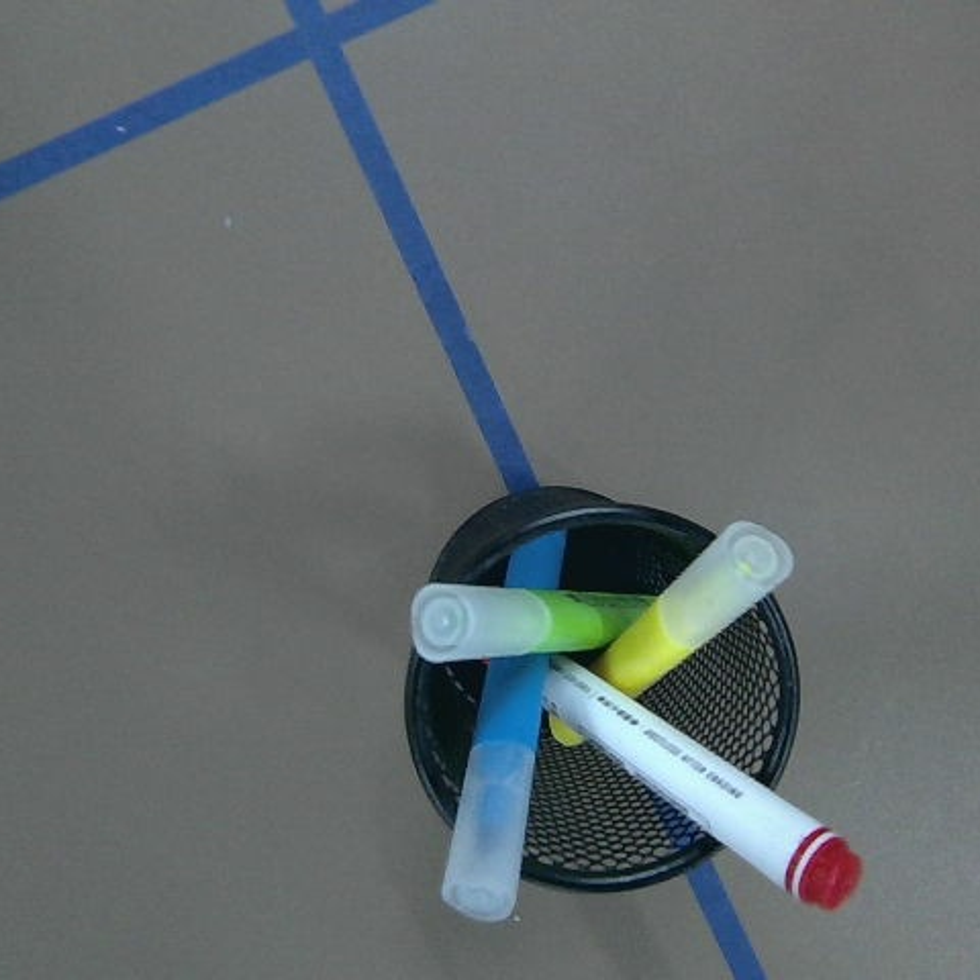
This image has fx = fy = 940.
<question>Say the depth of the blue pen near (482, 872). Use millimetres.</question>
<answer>Roughly 194 millimetres.</answer>
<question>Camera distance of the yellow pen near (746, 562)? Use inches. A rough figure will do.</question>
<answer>Roughly 8 inches.</answer>
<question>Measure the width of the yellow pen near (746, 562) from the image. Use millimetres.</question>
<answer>Roughly 15 millimetres.</answer>
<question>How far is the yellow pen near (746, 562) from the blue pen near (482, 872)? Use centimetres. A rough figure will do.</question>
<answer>Roughly 8 centimetres.</answer>
